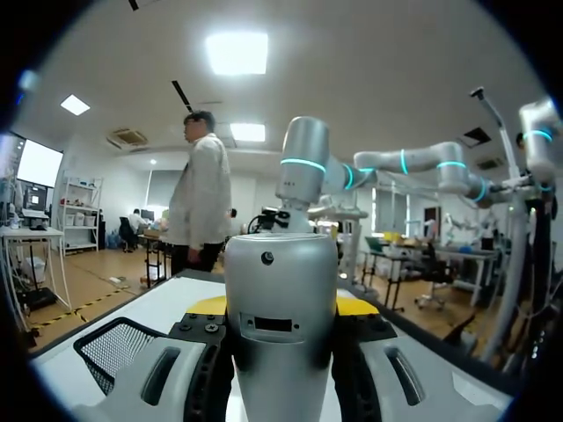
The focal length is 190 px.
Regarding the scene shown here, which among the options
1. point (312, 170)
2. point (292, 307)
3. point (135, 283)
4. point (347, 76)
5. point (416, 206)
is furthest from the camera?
point (416, 206)

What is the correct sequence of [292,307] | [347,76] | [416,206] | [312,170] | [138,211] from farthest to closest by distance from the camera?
[416,206]
[138,211]
[347,76]
[312,170]
[292,307]

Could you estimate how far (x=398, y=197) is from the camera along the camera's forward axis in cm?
453.0

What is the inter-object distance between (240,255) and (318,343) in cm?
5.2

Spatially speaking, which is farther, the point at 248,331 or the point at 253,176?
the point at 253,176

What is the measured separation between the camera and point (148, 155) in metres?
3.510

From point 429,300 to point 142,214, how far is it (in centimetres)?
651.5

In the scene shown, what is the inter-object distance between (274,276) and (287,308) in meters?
0.014

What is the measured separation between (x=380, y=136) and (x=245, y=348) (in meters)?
3.498

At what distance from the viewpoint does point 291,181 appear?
37.1 cm

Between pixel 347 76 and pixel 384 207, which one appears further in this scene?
pixel 384 207

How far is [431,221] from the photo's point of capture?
13.913ft

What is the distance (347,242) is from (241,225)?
2.656 m

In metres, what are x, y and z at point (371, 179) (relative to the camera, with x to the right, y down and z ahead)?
(0.361, -0.159, 0.718)

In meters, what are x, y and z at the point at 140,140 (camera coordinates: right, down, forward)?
(-3.177, -1.686, 2.878)

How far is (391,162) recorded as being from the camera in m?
0.634

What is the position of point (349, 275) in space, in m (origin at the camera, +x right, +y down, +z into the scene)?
(0.792, 0.725, 2.147)

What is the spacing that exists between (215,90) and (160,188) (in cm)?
358.7

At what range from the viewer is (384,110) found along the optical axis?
2.026 metres

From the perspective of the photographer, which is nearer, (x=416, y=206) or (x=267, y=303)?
(x=267, y=303)

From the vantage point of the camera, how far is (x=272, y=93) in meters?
2.032

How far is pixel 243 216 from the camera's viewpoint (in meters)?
4.809

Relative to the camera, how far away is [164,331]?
0.756ft
